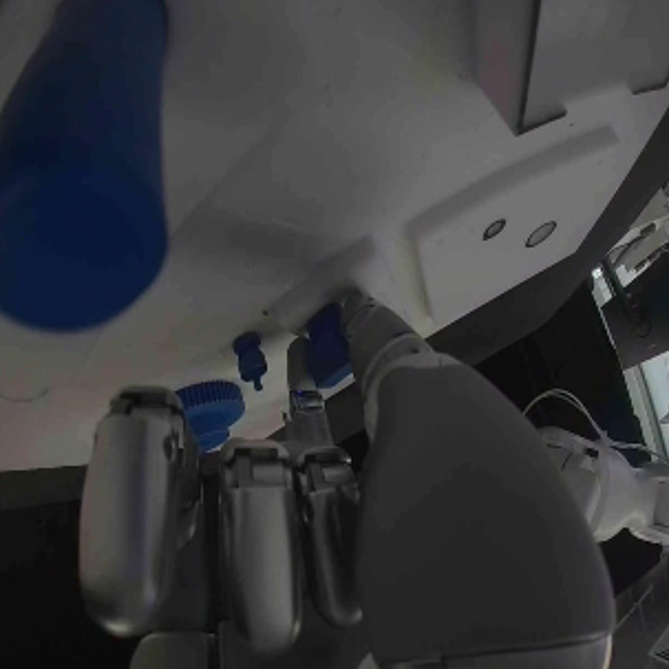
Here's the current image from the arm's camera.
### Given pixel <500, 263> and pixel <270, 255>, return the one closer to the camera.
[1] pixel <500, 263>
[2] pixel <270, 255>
[2] pixel <270, 255>

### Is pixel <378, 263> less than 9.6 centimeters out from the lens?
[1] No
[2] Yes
[1] No

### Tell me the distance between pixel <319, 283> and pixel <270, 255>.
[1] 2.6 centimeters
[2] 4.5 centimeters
[1] 2.6 centimeters

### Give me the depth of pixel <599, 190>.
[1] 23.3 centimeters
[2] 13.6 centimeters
[2] 13.6 centimeters

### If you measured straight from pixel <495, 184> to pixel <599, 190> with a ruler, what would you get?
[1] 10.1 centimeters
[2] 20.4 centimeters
[1] 10.1 centimeters

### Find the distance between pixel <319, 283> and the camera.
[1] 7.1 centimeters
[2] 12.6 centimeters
[2] 12.6 centimeters

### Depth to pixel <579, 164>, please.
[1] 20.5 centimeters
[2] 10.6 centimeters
[2] 10.6 centimeters

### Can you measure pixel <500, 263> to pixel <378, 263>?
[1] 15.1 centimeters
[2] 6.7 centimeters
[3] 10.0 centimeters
[3] 10.0 centimeters

